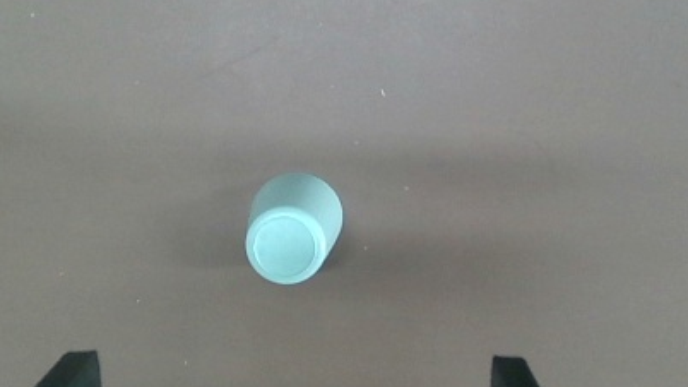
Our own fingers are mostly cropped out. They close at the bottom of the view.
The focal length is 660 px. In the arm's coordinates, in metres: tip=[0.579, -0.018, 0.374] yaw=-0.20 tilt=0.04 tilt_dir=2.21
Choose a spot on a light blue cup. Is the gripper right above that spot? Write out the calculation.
Light blue cup: pixel (295, 223)
Spot straight below the gripper: (341, 161)
Error right in the picture ~ -0.030 m
Error up in the picture ~ -0.030 m
Picture right, in the arm's axes = (cos(yaw), sin(yaw)) = (cos(-0.20), sin(-0.20)) = (0.980, -0.199)
Picture up, in the arm's axes = (-sin(yaw), cos(yaw)) = (0.199, 0.980)
Move = error right * picture right + error up * picture up = -0.030 * (0.980, -0.199) + (-0.030) * (0.199, 0.980) = (-0.035, -0.023) m
Target = tip + move = (0.579, -0.018) + (-0.035, -0.023) = (0.544, -0.041) m
Length of the move = sqrt((-0.035)**2 + (-0.023)**2) = 0.042 m
Lined up (within 0.02 m)? 0.042 >= 0.02, so no
